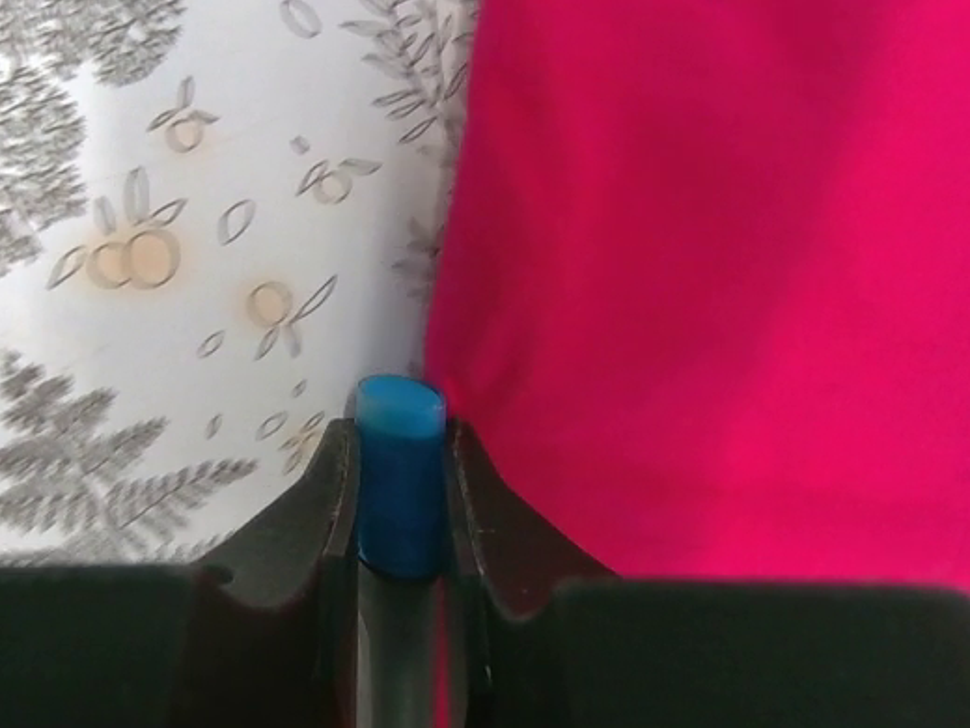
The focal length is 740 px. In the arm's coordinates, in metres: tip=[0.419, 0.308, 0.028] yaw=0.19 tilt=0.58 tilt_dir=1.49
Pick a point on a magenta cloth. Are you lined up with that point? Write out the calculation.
Magenta cloth: pixel (719, 336)
Spot straight below the gripper: (408, 438)
Offset right in the picture ~ 0.055 m
Offset up in the picture ~ 0.025 m
Picture right, in the arm's axes = (cos(yaw), sin(yaw)) = (cos(0.19), sin(0.19)) = (0.982, 0.189)
Picture up, in the arm's axes = (-sin(yaw), cos(yaw)) = (-0.189, 0.982)
Move = offset right * picture right + offset up * picture up = 0.055 * (0.982, 0.189) + 0.025 * (-0.189, 0.982) = (0.049, 0.035) m
New position = tip + move = (0.419, 0.308) + (0.049, 0.035) = (0.468, 0.343) m
Length of the move = sqrt(0.049**2 + 0.035**2) = 0.060 m
Lined up (within 0.02 m)? 0.060 >= 0.02, so no
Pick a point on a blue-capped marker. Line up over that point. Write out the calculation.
Blue-capped marker: pixel (400, 411)
Spot straight below the gripper: (408, 438)
Offset right in the picture ~ -0.004 m
Offset up in the picture ~ 0.013 m
Picture right, in the arm's axes = (cos(yaw), sin(yaw)) = (cos(0.19), sin(0.19)) = (0.982, 0.189)
Picture up, in the arm's axes = (-sin(yaw), cos(yaw)) = (-0.189, 0.982)
Move = offset right * picture right + offset up * picture up = -0.004 * (0.982, 0.189) + 0.013 * (-0.189, 0.982) = (-0.006, 0.012) m
New position = tip + move = (0.419, 0.308) + (-0.006, 0.012) = (0.413, 0.320) m
Length of the move = sqrt((-0.006)**2 + 0.012**2) = 0.013 m
Already lined up (within 0.02 m)? 0.013 < 0.02, so yes
